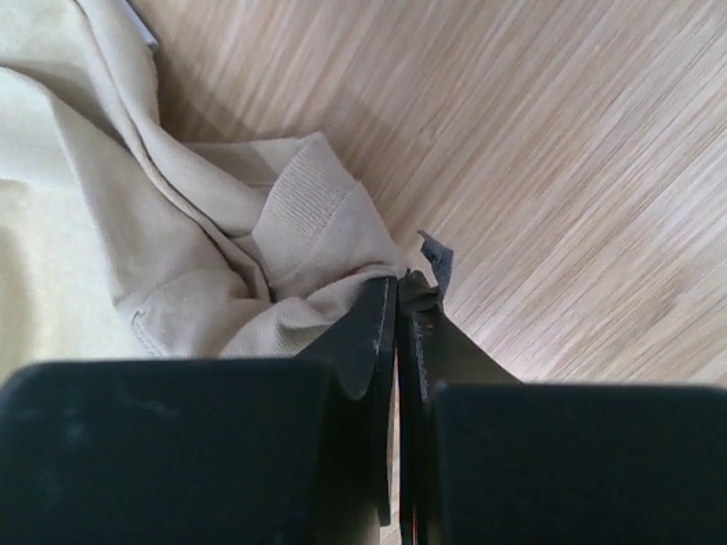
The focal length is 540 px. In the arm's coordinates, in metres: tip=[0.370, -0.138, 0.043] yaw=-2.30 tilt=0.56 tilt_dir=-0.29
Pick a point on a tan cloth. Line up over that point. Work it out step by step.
Tan cloth: at (223, 249)
Spot straight below the gripper: (423, 245)
Gap right in the image ≈ -0.062 m
Gap up in the image ≈ -0.002 m
Image right, in the arm's axes = (cos(yaw), sin(yaw)) = (cos(-2.30), sin(-2.30)) = (-0.666, -0.746)
Image up, in the arm's axes = (-sin(yaw), cos(yaw)) = (0.746, -0.666)
Move = gap right × image right + gap up × image up = -0.062 × (-0.666, -0.746) + (-0.002) × (0.746, -0.666) = (0.040, 0.048) m
Target = tip + move = (0.370, -0.138) + (0.040, 0.048) = (0.410, -0.090) m
Length of the move = √(0.040² + 0.048²) = 0.062 m
Lined up already (within 0.02 m)? 0.062 ≥ 0.02, so no
